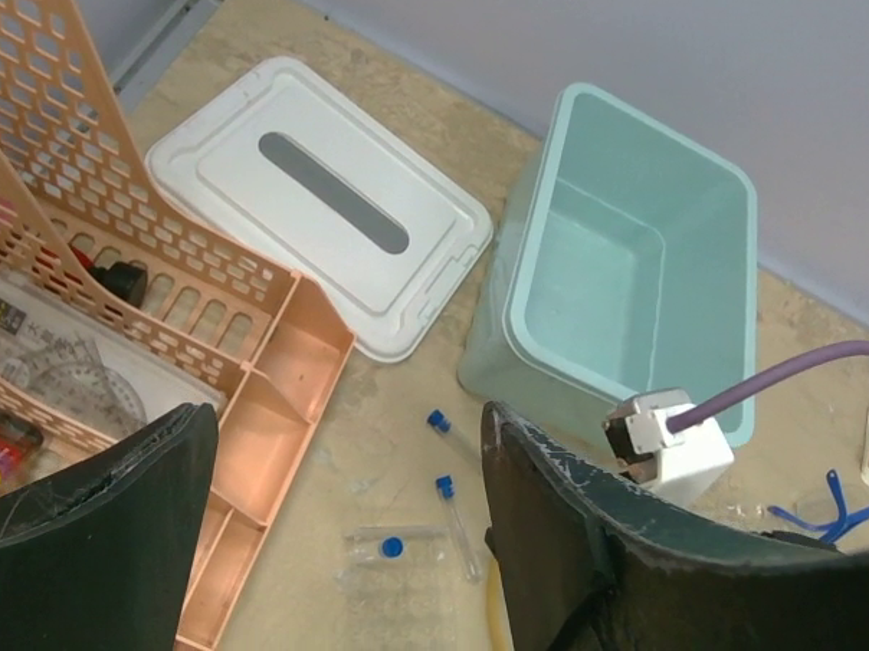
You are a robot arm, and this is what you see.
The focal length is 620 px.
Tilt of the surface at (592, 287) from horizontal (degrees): 1
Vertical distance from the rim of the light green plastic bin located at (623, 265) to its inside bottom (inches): 5.6
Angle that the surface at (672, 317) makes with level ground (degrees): 88
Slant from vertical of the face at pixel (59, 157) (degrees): 0
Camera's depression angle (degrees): 57
